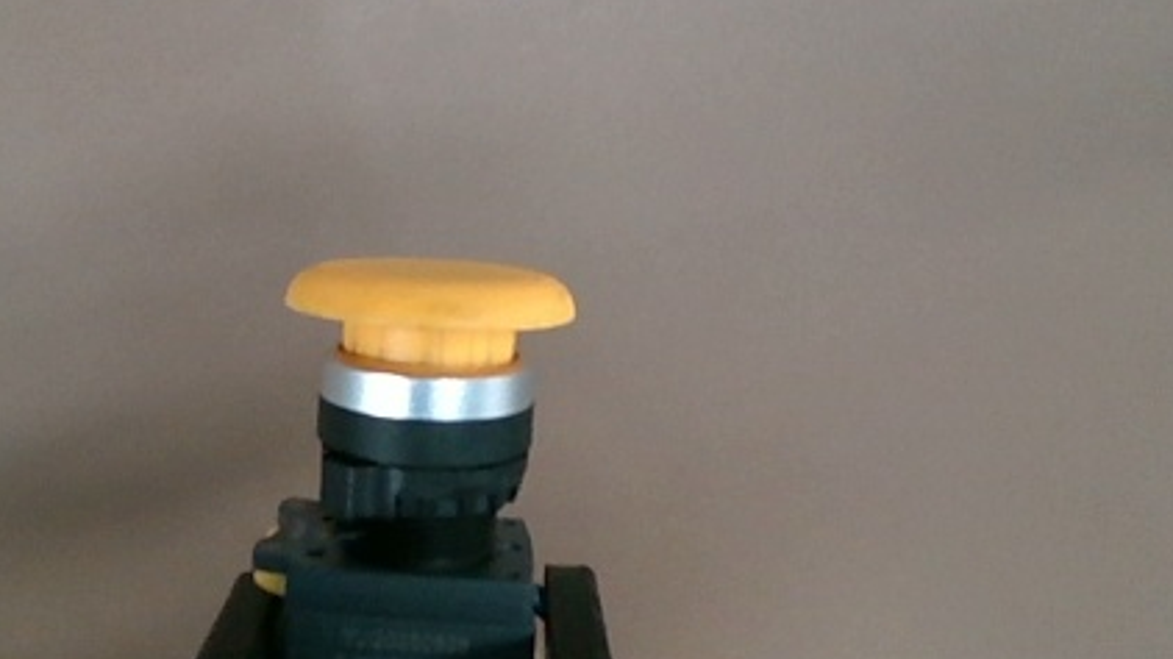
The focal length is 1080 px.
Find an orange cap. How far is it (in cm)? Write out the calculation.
Position in the image: (429, 301)
Edges: (304, 315), (573, 315)
Apparent size = 573 - 304 = 269 px
Physical size: about 3.8 cm
Distance = focal length * physical size / apparent size = 1080 * 3.8 / 269 = 15.3 cm
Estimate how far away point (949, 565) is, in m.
0.52
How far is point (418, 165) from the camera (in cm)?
46.6
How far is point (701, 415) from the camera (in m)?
0.50
